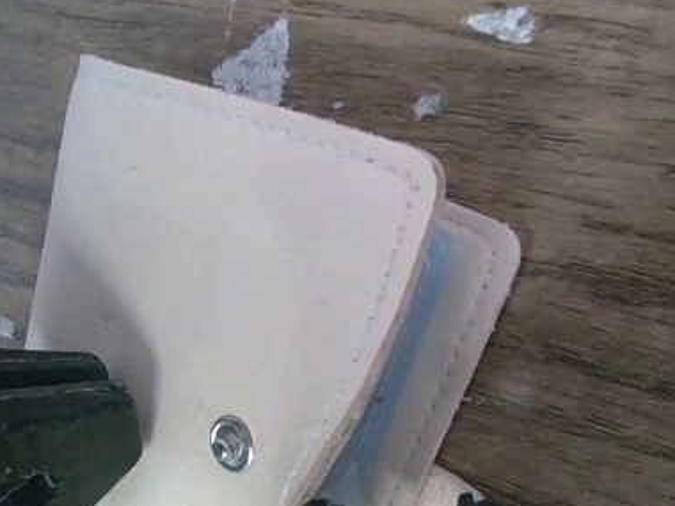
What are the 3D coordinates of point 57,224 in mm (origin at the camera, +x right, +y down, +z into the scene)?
(-48, -5, 124)

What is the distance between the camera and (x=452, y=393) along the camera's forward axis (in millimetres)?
108

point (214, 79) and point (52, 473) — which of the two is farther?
point (214, 79)

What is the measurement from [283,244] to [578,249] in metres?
0.043

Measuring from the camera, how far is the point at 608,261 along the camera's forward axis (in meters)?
0.099

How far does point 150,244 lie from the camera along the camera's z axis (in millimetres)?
112

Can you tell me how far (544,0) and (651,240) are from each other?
0.038 m

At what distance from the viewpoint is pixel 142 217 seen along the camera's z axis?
4.41 inches

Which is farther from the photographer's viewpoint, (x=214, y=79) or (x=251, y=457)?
(x=214, y=79)

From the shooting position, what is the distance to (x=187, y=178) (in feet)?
0.349

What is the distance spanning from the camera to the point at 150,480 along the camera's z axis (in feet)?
0.386

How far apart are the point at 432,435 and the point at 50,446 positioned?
0.188 ft

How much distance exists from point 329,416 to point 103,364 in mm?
47

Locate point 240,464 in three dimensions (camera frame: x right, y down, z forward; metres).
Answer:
(-0.015, 0.033, 0.106)

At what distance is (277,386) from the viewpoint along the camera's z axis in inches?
3.94

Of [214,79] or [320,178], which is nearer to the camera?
[320,178]

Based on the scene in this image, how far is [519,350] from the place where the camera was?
0.346 feet

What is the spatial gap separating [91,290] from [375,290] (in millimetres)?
56

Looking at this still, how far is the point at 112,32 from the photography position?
133mm

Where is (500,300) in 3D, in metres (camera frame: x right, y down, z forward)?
(0.025, 0.007, 0.105)
